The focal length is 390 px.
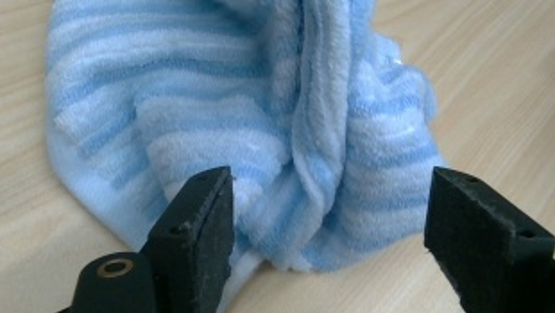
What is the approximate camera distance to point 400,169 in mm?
130

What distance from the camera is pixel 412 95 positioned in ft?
0.44

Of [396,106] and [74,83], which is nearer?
[396,106]

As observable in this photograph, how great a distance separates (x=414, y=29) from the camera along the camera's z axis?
257 millimetres

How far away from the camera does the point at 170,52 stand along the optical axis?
162 mm

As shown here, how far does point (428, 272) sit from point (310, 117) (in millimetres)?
105

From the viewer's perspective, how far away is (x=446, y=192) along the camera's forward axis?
89 mm

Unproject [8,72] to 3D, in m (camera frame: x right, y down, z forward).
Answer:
(-0.116, -0.036, 0.174)

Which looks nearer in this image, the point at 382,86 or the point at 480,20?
the point at 382,86

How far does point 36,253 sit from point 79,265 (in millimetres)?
16

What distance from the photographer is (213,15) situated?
6.86 inches

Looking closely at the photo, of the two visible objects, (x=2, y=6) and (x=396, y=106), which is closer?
(x=396, y=106)

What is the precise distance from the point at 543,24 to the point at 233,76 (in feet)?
0.92

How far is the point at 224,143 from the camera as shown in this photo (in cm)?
13.6

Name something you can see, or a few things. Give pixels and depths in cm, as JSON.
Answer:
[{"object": "towel", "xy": [258, 109], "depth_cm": 14.4}]

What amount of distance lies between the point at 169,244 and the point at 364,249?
9.7 centimetres

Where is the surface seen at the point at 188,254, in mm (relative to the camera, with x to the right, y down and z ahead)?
(-16, 18, 70)

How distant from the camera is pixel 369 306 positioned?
0.544 feet
